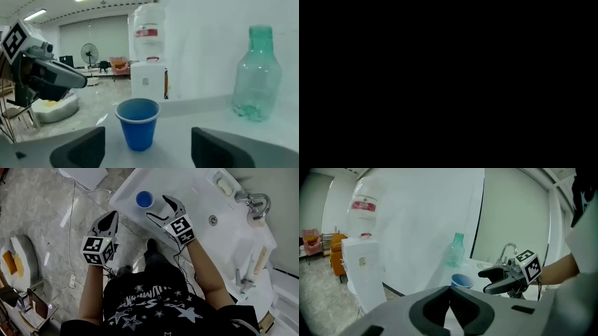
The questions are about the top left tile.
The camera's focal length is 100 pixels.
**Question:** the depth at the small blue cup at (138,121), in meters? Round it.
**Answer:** Depth: 0.13 m.

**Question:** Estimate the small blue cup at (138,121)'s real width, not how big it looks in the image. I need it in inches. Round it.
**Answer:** Probably around 2 in.

